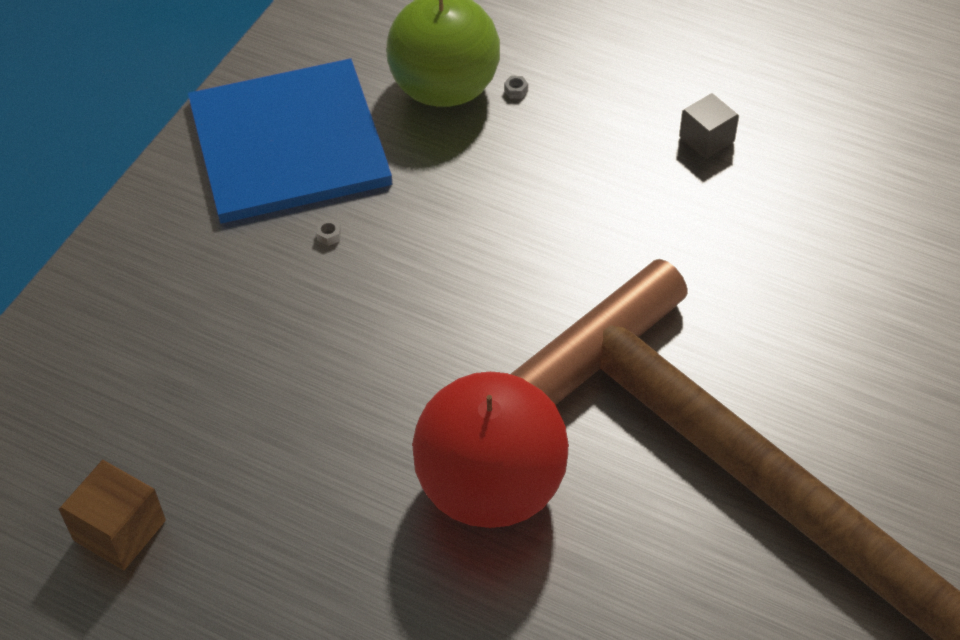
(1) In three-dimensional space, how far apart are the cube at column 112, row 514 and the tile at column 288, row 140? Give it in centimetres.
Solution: 27.2 centimeters
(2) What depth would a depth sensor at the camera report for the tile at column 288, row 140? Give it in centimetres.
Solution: 90.3 centimeters
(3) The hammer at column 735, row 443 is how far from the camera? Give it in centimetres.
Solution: 75.2 centimeters
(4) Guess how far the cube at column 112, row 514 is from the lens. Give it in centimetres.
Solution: 72.5 centimeters
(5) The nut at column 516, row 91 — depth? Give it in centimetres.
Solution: 92.7 centimeters
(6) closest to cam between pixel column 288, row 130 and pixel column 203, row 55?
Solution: pixel column 288, row 130
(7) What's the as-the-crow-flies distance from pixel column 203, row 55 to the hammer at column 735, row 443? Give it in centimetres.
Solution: 142.5 centimeters
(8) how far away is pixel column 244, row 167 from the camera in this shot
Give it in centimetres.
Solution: 89.0 centimeters
